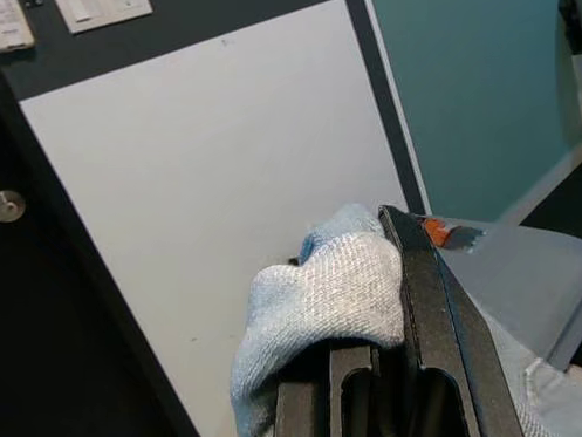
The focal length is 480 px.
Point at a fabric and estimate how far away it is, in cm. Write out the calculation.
Pixel: (341, 293)
Endpoints: (230, 382), (399, 254)
Span in pixels = sqrt((399 - 230)^2 + (382 - 254)^2) = 212 px
True span: about 3.3 cm
Depth = focal length * true span / span in pixels = 480 * 3.3 / 212 = 7.5 cm
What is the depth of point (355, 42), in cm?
127.2
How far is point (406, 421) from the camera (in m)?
0.070
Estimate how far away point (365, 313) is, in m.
0.069
